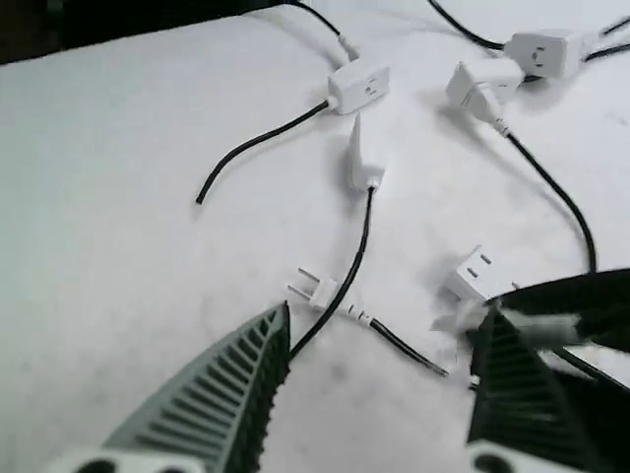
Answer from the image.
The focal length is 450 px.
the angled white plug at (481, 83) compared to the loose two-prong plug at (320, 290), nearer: The loose two-prong plug.
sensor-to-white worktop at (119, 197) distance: 28.6 centimeters.
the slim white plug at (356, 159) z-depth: 27.6 centimeters.
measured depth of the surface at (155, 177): 29.1 centimeters.
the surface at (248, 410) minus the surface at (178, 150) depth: -20.6 centimeters.
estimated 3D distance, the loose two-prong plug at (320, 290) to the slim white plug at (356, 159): 8.5 centimeters.
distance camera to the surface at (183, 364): 23.8 centimeters.
